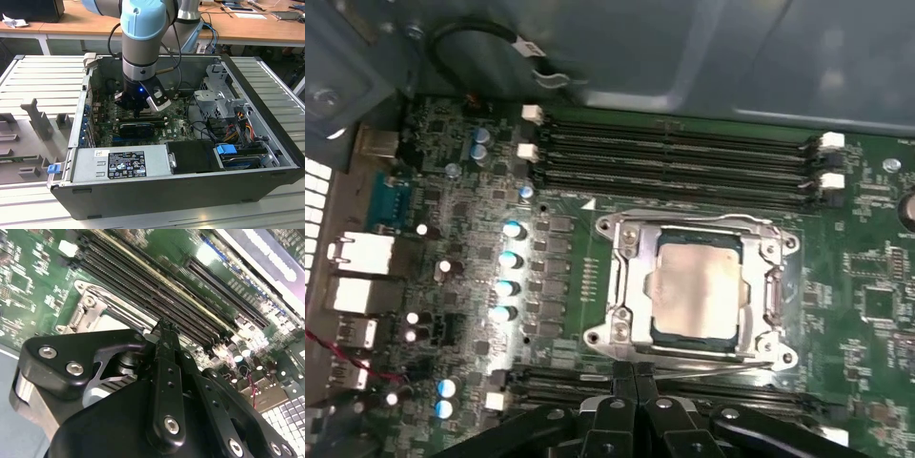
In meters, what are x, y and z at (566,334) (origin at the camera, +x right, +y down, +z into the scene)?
(-0.020, 0.049, 0.184)

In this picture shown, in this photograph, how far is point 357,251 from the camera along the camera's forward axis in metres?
0.161

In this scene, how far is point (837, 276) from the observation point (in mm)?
188

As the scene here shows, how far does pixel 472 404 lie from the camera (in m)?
0.179

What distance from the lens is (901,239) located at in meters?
0.190

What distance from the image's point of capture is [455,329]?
7.27 inches

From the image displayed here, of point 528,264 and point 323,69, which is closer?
point 323,69

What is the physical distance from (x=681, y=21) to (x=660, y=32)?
1.0 cm

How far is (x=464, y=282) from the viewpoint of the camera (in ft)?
0.616

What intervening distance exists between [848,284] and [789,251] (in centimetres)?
3.3

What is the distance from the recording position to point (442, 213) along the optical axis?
19.3 centimetres

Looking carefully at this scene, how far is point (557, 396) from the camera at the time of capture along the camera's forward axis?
169mm

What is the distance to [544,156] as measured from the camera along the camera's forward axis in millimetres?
188

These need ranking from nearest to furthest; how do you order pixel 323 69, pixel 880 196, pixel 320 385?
1. pixel 323 69
2. pixel 320 385
3. pixel 880 196

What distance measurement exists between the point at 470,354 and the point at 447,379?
0.59 inches

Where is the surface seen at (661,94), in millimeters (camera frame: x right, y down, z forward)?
(28, -70, 192)

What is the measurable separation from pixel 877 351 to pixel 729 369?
74 mm

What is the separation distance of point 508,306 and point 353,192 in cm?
8.7

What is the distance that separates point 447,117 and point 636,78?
102 mm

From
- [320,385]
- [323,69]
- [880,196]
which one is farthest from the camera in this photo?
[880,196]

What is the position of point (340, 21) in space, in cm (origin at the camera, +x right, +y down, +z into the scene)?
(-8.6, -6.8, 12.1)

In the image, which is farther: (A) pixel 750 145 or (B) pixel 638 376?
(A) pixel 750 145

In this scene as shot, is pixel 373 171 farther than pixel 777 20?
Yes
